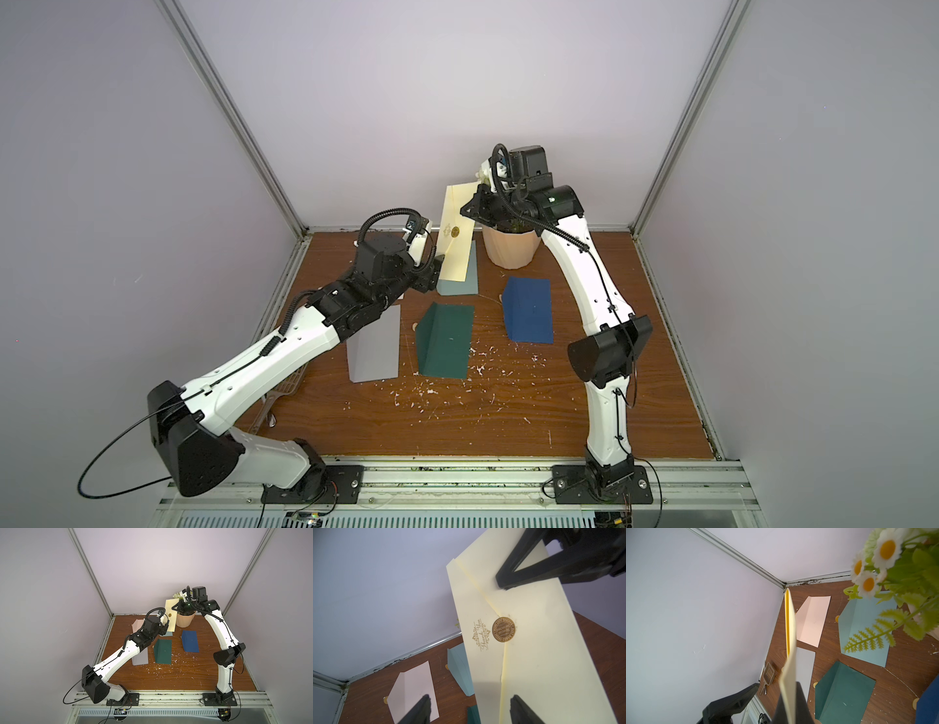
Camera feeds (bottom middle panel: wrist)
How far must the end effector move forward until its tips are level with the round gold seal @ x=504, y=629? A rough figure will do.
Approximately 5cm
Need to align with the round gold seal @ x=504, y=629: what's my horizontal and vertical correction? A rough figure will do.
Right by 4cm, up by 4cm
